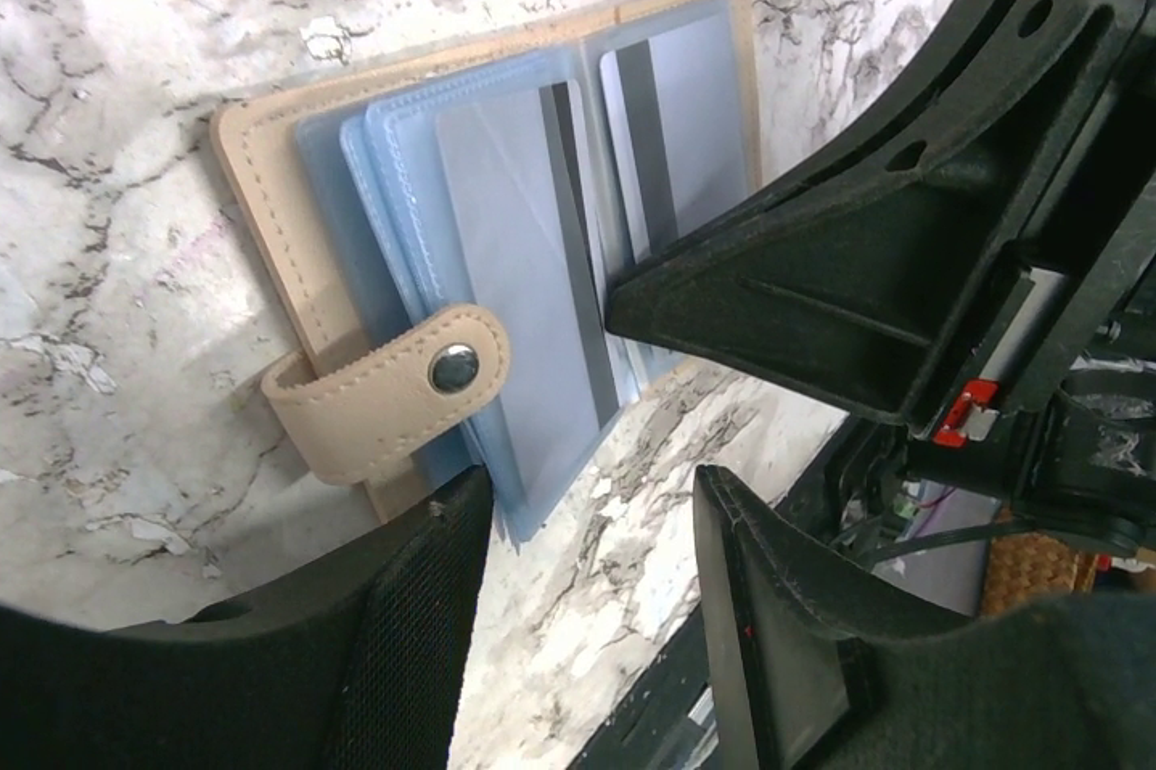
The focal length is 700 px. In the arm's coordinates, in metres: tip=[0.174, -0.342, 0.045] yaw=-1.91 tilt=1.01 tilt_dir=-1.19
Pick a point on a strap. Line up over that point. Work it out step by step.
Strap: at (360, 415)
Spot straight below the gripper: (520, 455)
Gap right in the image ≈ -0.041 m
Gap up in the image ≈ 0.021 m
Image right, in the arm's axes = (cos(yaw), sin(yaw)) = (cos(-1.91), sin(-1.91)) = (-0.333, -0.943)
Image up, in the arm's axes = (-sin(yaw), cos(yaw)) = (0.943, -0.333)
Move = gap right × image right + gap up × image up = -0.041 × (-0.333, -0.943) + 0.021 × (0.943, -0.333) = (0.033, 0.032) m
New position = tip + move = (0.174, -0.342) + (0.033, 0.032) = (0.207, -0.310) m
Distance to move = √(0.033² + 0.032²) = 0.046 m
Already lined up (within 0.02 m)? 0.046 ≥ 0.02, so no
